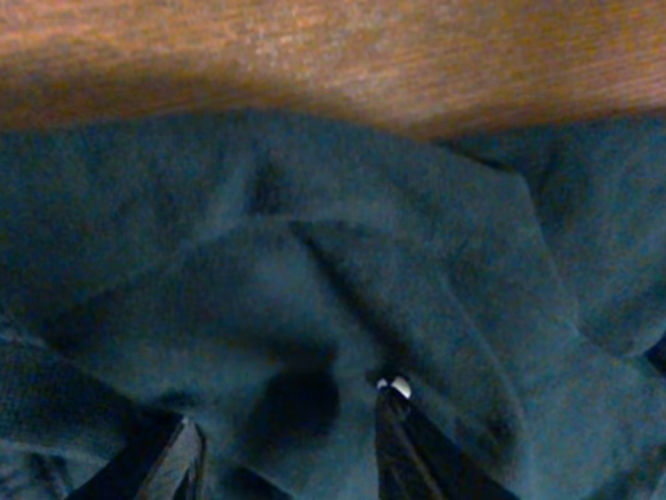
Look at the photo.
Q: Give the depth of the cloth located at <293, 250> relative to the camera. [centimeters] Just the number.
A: 9.7
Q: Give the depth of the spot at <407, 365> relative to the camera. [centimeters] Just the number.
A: 11.0
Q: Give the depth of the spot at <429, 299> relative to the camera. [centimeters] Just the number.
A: 10.9
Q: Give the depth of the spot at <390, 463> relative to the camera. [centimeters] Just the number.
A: 8.4
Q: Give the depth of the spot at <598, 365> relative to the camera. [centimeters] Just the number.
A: 13.3
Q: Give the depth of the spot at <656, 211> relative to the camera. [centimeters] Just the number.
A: 13.5
